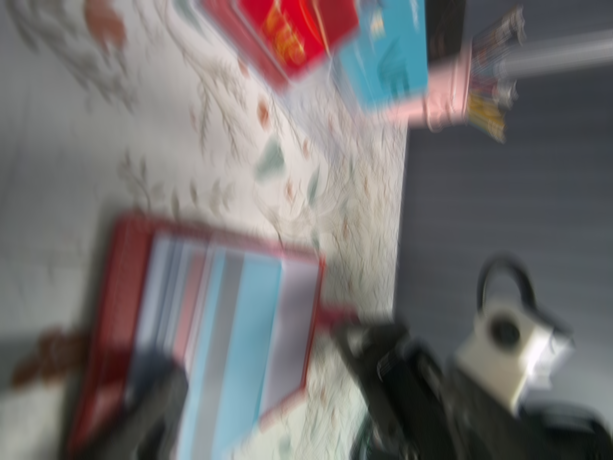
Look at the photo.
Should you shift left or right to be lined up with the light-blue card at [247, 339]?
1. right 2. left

2

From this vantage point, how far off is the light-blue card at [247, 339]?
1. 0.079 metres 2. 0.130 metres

2

